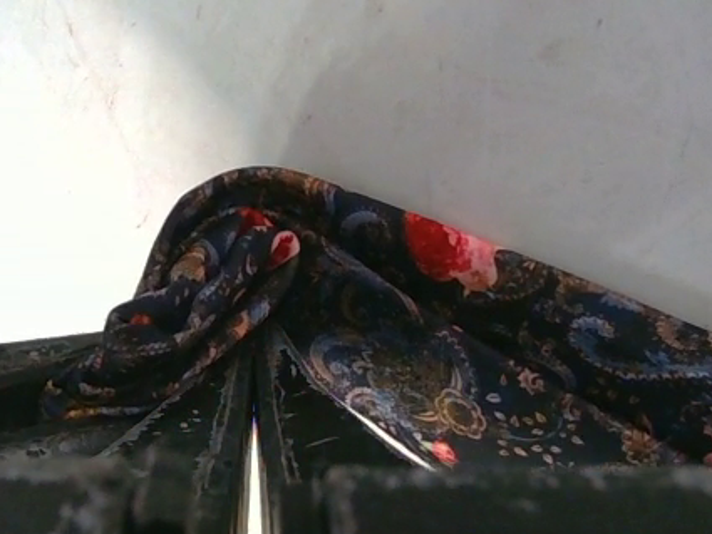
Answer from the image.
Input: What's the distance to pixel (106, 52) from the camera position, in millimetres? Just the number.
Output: 159
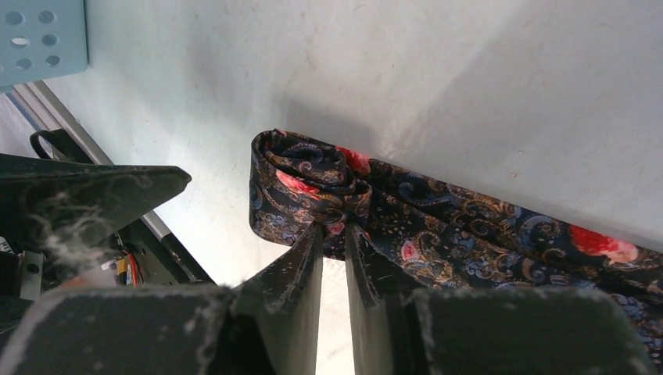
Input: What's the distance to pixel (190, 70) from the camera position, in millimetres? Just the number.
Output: 183
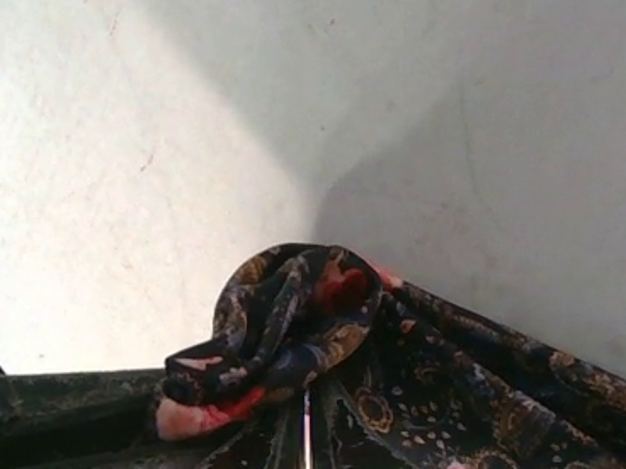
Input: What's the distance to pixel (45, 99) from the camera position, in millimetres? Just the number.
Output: 185
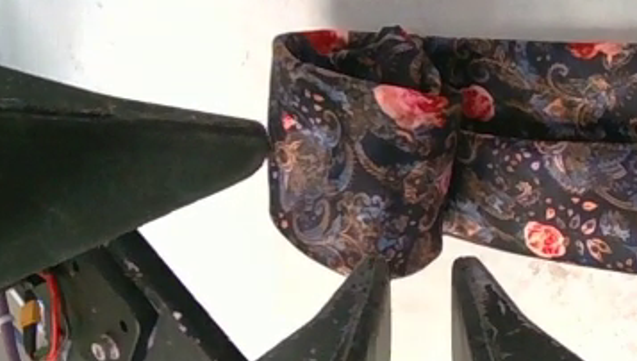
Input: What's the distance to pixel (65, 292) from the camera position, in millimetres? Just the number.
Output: 409
